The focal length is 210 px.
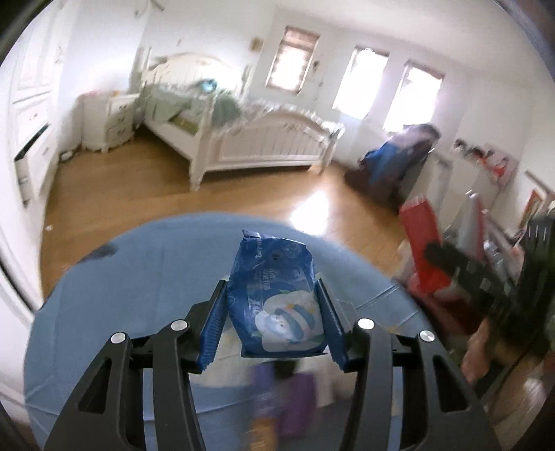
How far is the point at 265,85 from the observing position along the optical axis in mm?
3299

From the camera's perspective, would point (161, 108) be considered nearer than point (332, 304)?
No

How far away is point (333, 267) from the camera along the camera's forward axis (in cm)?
33.2

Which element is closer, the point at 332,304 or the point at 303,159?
the point at 332,304

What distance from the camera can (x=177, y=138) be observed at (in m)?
1.51

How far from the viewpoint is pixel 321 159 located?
257.4 cm

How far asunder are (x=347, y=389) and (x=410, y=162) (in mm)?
2768

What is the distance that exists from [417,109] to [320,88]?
1.77 m

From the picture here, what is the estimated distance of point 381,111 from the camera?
2.70 meters

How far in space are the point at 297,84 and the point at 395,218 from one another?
2969 mm

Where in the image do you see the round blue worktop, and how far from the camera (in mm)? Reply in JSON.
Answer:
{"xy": [104, 295], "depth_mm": 173}

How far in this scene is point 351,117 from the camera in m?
3.06

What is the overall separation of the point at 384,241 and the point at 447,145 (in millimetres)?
1973

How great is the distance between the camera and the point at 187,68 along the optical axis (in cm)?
226.3

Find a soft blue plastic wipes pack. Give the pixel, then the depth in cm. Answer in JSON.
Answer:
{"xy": [278, 298], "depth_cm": 10.8}

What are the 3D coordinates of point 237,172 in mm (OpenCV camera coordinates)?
(-337, -552, 1948)

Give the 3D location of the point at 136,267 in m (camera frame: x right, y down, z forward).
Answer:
(-0.166, 0.044, 0.218)

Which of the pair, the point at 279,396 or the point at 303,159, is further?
the point at 303,159

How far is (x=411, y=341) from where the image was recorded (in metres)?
0.07
